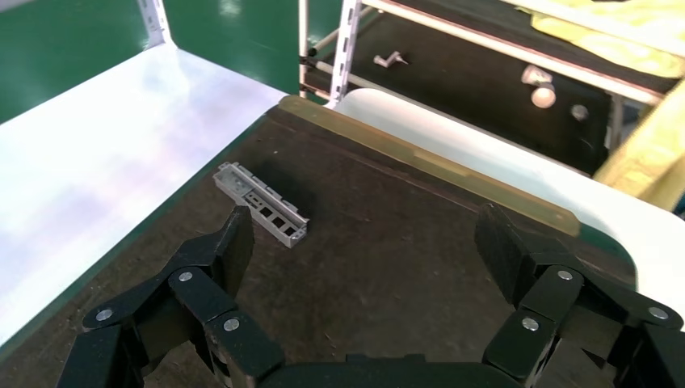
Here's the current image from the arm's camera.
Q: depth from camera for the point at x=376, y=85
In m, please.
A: 1.278m
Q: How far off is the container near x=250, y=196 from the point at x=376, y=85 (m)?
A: 0.988m
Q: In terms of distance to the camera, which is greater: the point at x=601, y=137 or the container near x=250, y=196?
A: The point at x=601, y=137
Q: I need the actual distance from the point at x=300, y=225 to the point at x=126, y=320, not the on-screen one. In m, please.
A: 0.296m
